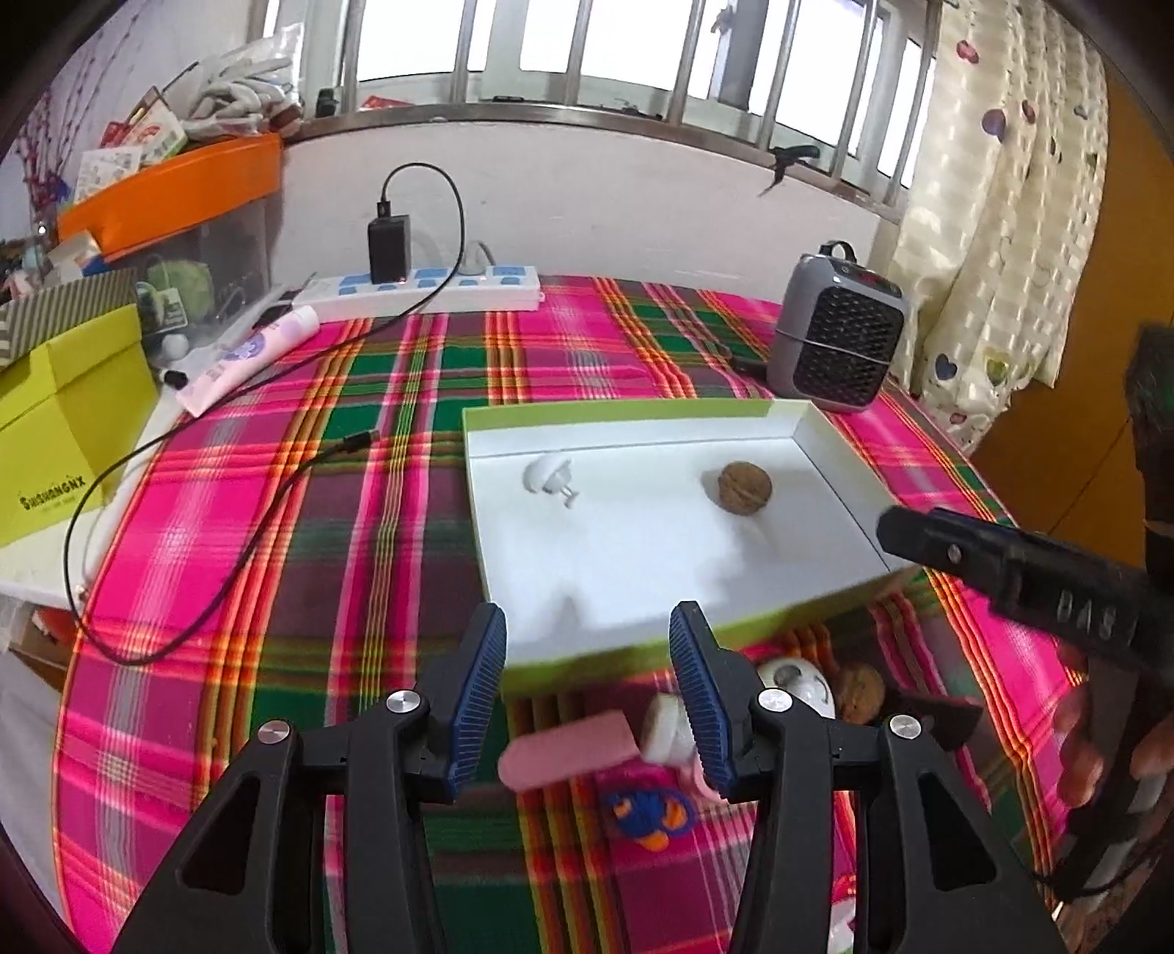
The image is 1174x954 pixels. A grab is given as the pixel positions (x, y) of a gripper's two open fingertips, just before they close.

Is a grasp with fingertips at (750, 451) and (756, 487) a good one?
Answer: No

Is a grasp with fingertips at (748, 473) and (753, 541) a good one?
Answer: Yes

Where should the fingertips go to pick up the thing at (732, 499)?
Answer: [[700, 475], [776, 528]]

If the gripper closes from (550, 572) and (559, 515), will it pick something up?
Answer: No

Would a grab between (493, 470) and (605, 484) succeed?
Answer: Yes

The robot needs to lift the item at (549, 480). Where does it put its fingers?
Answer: [[501, 474], [595, 487]]

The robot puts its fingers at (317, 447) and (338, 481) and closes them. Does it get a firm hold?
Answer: Yes

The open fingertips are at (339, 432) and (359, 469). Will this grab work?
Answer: Yes

